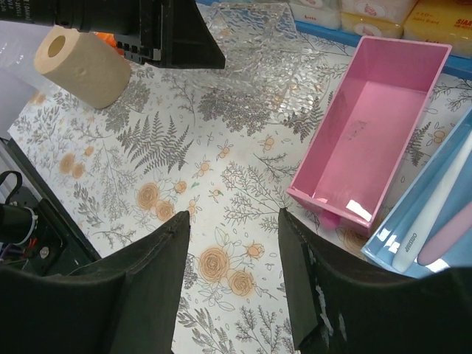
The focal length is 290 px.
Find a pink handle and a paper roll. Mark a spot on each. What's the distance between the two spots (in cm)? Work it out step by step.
Pink handle: at (451, 234), depth: about 23.7 cm
Paper roll: at (82, 62), depth: about 44.3 cm
Offset in the image plane: about 47.4 cm
Depth offset = 44.3 - 23.7 = 20.6 cm
Distance = sqrt(offset in the image plane^2 + depth offset^2) = sqrt(47.4^2 + 20.6^2) = 51.7 cm
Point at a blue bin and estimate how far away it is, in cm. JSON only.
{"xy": [450, 151], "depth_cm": 23.6}
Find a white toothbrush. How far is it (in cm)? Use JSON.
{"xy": [431, 214], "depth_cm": 24.0}
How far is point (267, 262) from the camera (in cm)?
31.9
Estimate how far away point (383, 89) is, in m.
0.32
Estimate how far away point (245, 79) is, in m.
0.41
